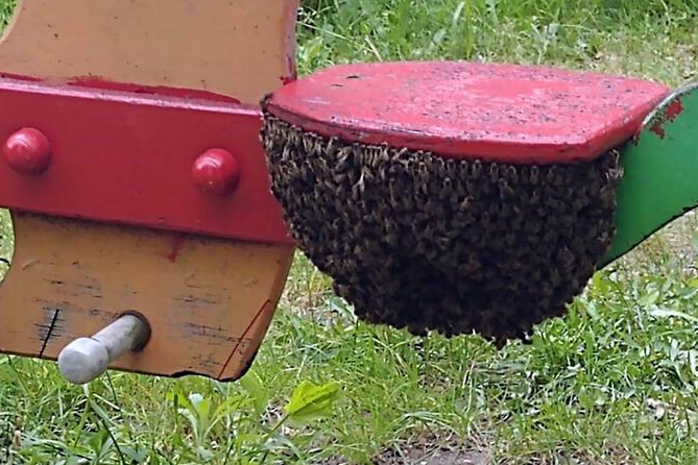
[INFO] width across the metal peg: 0.03 meters
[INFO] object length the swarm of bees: 0.26 meters
